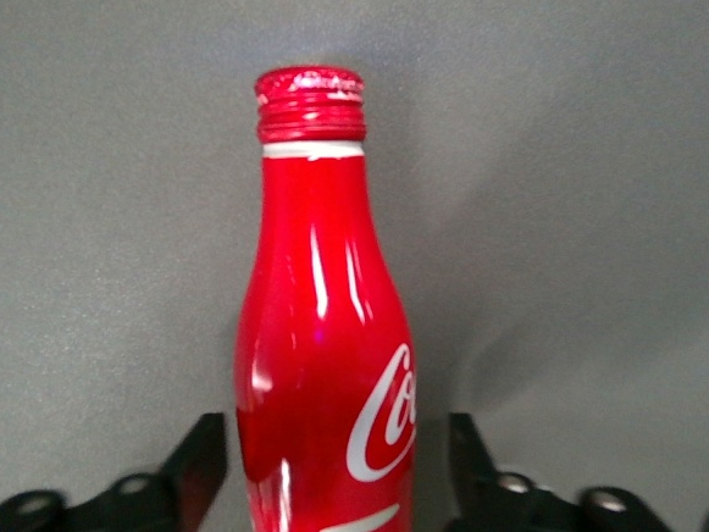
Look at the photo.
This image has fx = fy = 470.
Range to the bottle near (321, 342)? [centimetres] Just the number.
10.9
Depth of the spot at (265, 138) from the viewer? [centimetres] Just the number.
11.4
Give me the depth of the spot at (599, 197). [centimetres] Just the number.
15.7
